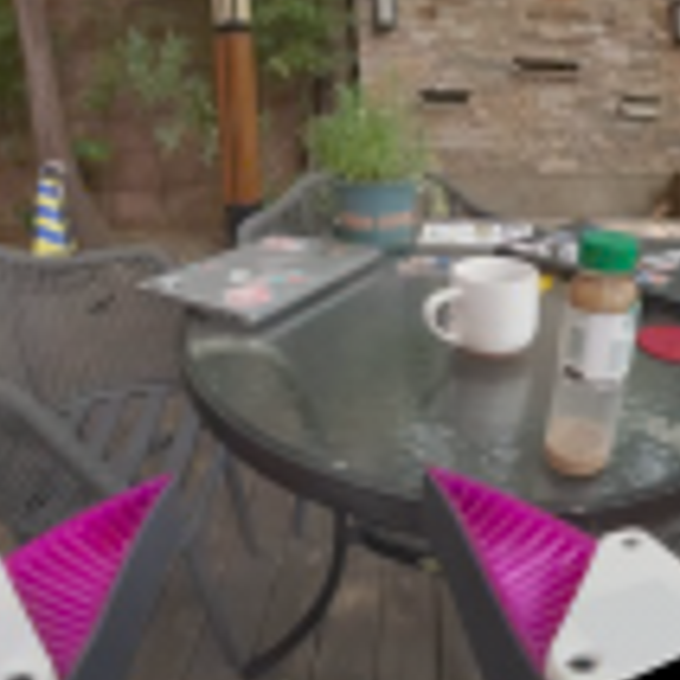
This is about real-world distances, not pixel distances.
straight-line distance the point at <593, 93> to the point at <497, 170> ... 0.9 metres.
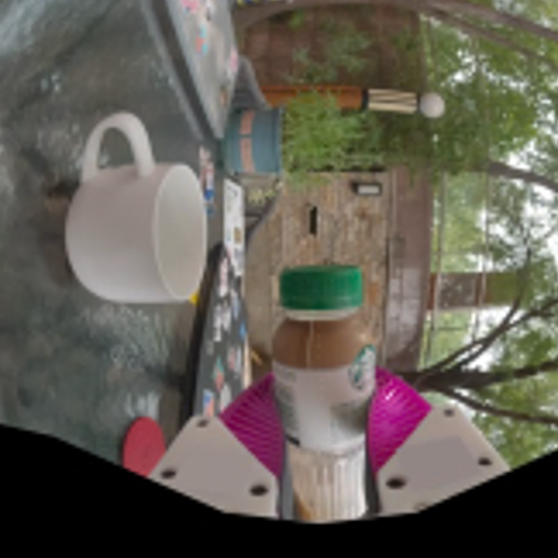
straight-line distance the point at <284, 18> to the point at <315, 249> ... 2.9 metres.
